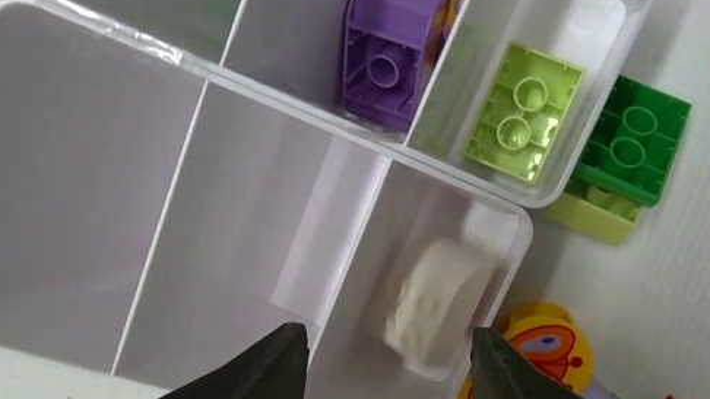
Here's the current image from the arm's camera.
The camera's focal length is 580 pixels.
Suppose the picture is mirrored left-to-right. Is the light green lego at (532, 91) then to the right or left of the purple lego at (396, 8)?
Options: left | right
left
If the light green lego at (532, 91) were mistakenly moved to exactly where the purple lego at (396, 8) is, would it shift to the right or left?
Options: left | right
left
